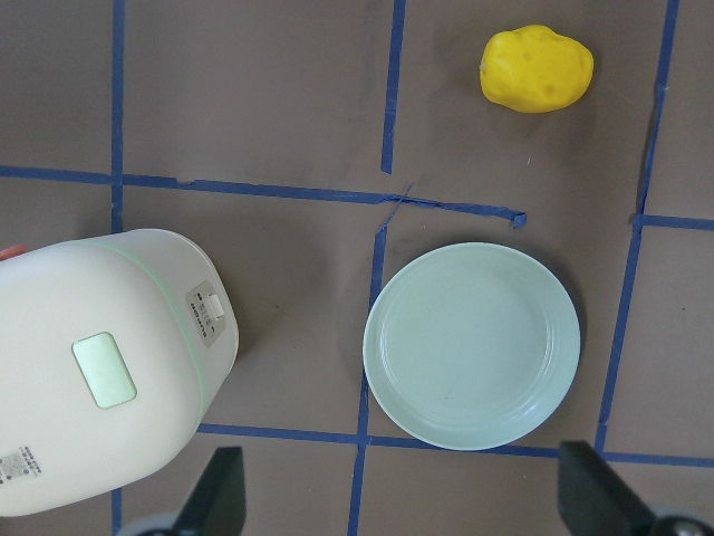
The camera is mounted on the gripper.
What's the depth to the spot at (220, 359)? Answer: ~405 mm.
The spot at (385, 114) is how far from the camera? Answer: ~464 mm.
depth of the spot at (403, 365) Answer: ~495 mm.
